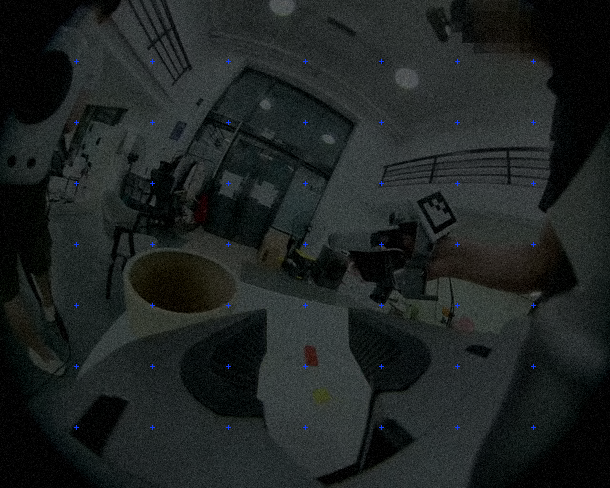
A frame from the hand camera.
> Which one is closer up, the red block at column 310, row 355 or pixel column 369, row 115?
It looks like the red block at column 310, row 355 is nearer.
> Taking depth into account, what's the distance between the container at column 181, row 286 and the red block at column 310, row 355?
Close to 0.36 m.
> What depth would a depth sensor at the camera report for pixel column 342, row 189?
3.56 m or so.
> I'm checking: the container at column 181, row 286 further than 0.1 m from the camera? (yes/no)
yes
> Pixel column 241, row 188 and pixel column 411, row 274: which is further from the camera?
Pixel column 241, row 188 is the farther one.
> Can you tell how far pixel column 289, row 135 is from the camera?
Around 3.13 m.
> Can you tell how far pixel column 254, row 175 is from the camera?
Looks like 3.07 m.
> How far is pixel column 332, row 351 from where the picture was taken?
I'd say 0.39 m.
